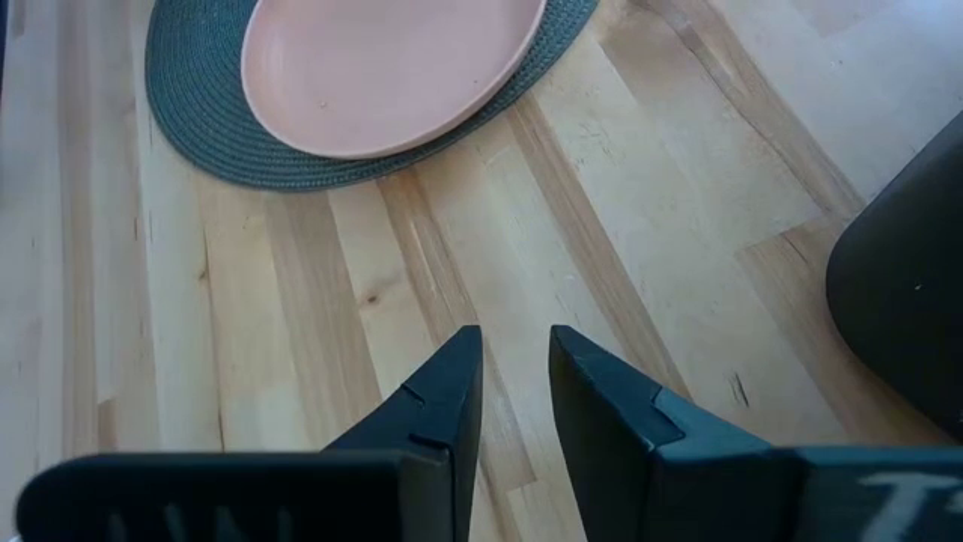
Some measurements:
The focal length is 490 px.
Which way should the end effector shift to line up with the pink plate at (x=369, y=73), left or right?
Answer: Left
How far does the camera sit from the pink plate?
Answer: 290 mm
Estimate the vertical offset, in the gripper's frame, from the end-effector axis to the pink plate.
Answer: 64 mm up
